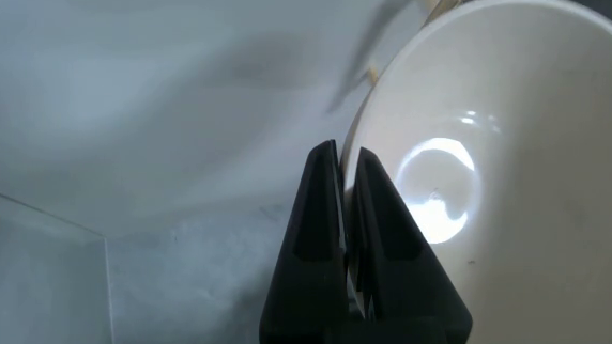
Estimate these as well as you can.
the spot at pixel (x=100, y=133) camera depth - 0.275 meters
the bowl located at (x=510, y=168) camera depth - 0.172 meters
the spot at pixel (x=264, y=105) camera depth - 0.300 meters
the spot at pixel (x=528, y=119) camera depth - 0.162 meters
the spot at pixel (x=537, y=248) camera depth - 0.164 meters
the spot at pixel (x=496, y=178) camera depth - 0.174 meters
